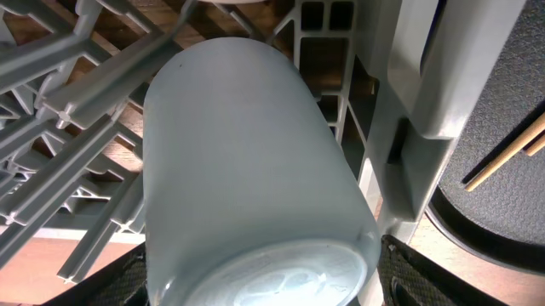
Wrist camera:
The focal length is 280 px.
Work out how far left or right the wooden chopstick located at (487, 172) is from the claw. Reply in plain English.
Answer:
Close to 0.150 m right.
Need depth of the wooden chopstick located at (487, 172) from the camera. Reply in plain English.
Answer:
Somewhere near 0.190 m.
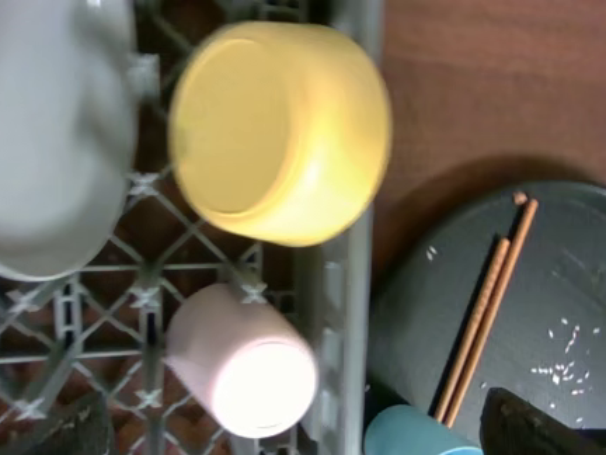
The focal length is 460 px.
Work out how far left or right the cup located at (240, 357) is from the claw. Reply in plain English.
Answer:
Close to 0.028 m left.
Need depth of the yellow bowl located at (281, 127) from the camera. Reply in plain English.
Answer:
Somewhere near 0.197 m.
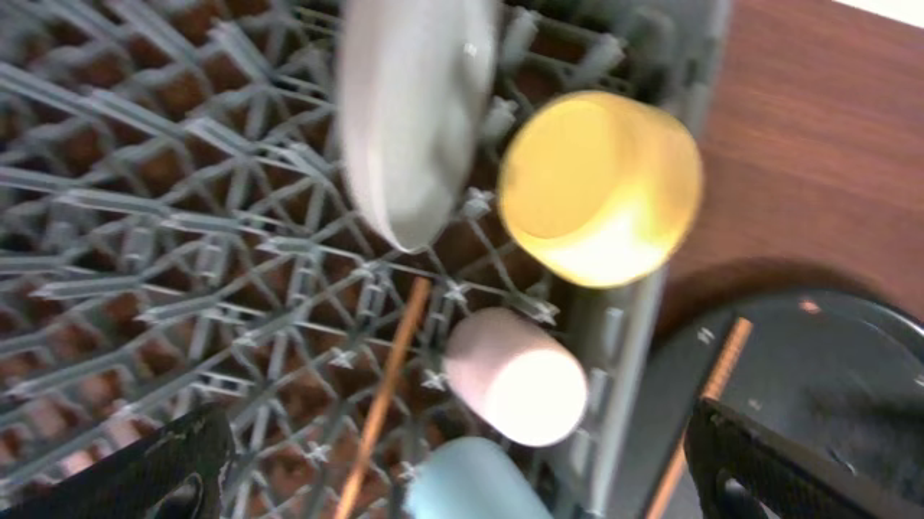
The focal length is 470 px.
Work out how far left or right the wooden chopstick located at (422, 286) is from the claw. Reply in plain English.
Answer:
Close to 0.028 m left.
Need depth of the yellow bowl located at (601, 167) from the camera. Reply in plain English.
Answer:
Somewhere near 0.245 m.
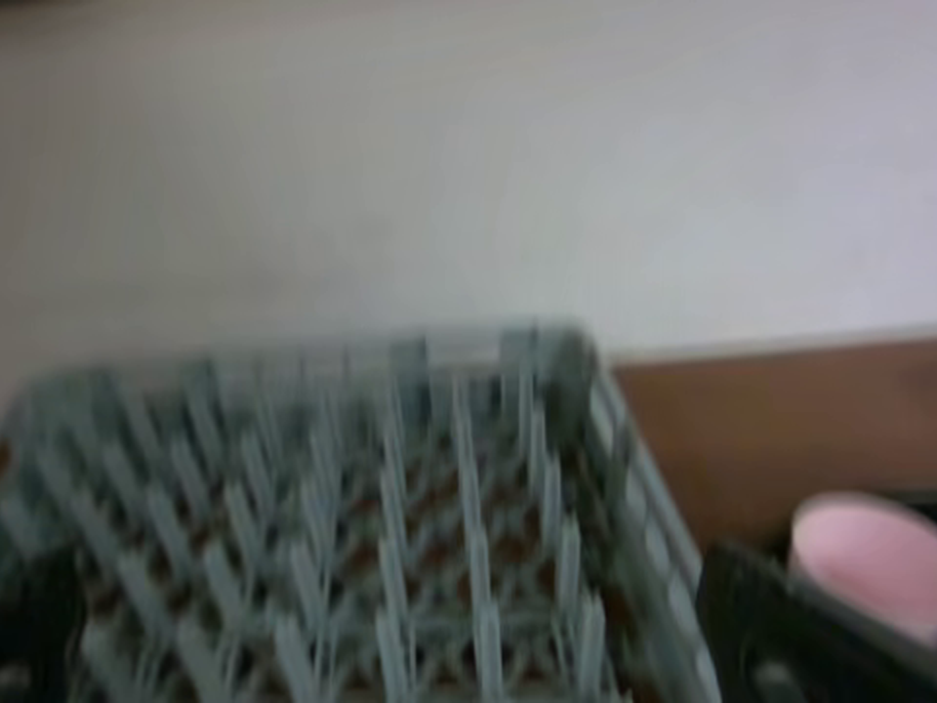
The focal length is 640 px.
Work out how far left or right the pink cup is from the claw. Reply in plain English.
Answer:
Close to 0.254 m right.
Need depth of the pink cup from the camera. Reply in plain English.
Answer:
Somewhere near 0.335 m.
